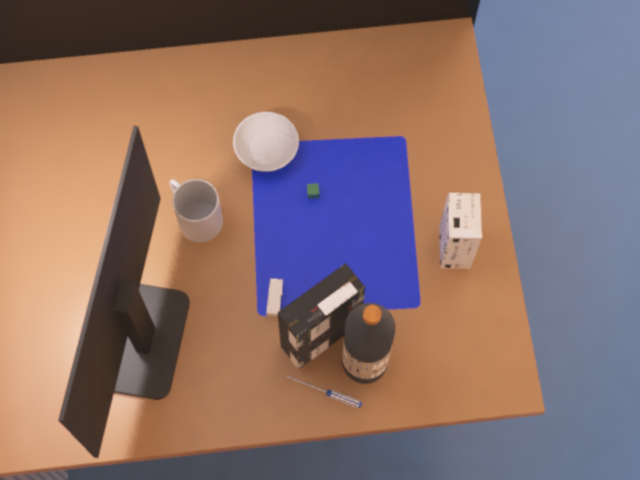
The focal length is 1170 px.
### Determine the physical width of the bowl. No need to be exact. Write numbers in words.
Thirteen centimetres.

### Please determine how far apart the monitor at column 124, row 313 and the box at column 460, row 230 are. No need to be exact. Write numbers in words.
Sixty-three centimetres.

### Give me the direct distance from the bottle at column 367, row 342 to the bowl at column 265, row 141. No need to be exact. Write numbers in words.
Fifty-nine centimetres.

